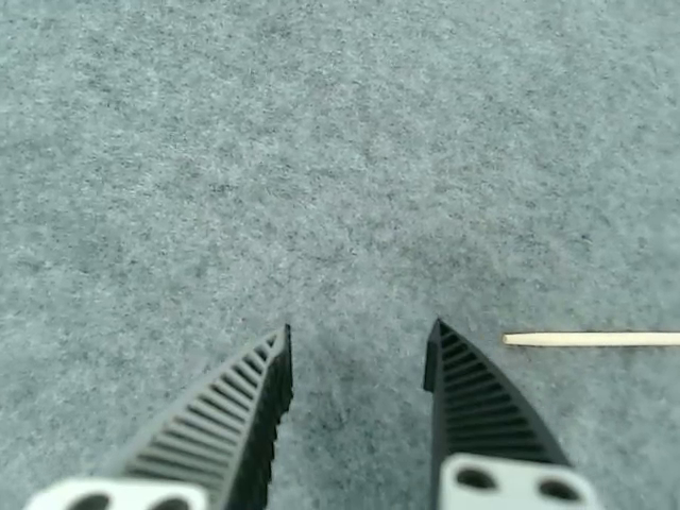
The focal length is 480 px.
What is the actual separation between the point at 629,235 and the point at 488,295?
6.7cm

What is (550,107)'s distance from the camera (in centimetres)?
21.0

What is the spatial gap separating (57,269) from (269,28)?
0.416 ft

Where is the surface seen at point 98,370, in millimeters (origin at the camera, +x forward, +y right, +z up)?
(152, -76, -35)

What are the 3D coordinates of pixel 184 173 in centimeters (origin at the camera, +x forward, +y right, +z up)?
(17.7, -5.7, 3.1)

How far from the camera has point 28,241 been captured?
16.1 centimetres

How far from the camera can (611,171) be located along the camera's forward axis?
20.2 cm

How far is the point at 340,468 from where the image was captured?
154 mm

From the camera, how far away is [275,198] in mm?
179

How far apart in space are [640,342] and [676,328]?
1.8 centimetres

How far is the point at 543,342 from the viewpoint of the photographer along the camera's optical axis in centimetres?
17.2

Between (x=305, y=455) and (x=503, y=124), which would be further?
(x=503, y=124)

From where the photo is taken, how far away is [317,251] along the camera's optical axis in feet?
0.57

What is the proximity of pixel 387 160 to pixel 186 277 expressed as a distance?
8.9 centimetres

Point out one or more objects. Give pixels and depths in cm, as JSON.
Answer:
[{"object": "loose chopstick", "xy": [590, 338], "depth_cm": 17.3}]

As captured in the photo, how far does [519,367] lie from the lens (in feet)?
0.55

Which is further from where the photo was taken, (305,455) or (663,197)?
(663,197)
